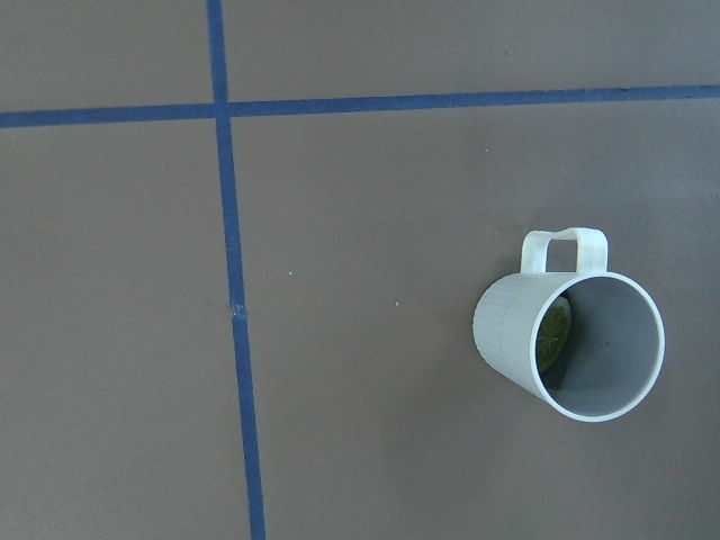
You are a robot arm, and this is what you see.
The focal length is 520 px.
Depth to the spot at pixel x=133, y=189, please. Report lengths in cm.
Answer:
About 34.4 centimetres from the camera.
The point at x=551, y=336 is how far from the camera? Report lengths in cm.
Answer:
About 37.5 centimetres.
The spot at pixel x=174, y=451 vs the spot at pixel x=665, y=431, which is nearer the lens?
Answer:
That's the spot at pixel x=174, y=451.
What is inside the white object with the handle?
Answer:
A dark green object
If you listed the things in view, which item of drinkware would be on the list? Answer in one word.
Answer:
Mug
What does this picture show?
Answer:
A white mug with a dark green object inside it sits on a grey-brown surface crossed by blue lines.
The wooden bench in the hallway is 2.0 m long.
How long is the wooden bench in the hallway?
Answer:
The wooden bench in the hallway is 2.0 m long.
